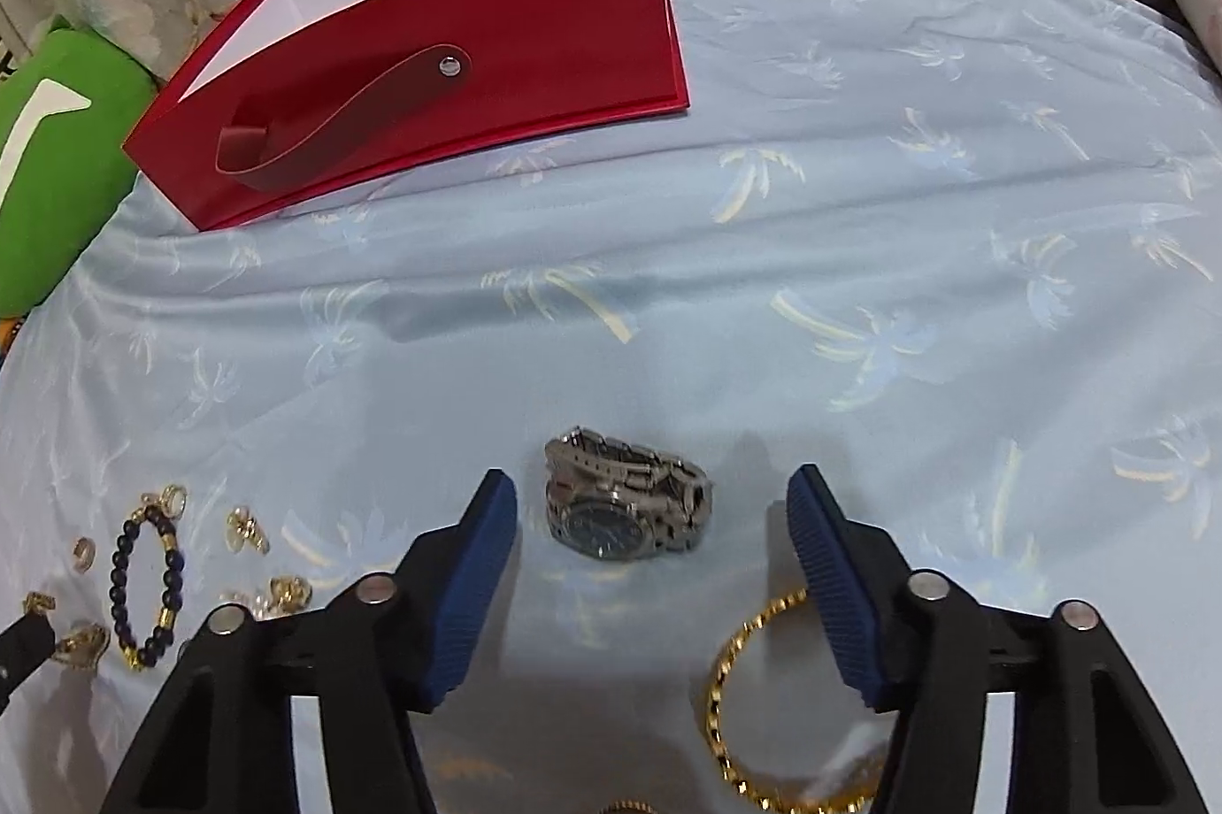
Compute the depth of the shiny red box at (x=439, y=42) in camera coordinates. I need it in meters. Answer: The depth is 0.19 m.
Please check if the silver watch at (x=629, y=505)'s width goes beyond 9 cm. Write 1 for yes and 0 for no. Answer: 0
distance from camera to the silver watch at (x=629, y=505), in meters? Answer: Around 0.12 m.
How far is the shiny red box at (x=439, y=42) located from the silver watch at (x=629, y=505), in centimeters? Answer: About 19 cm.
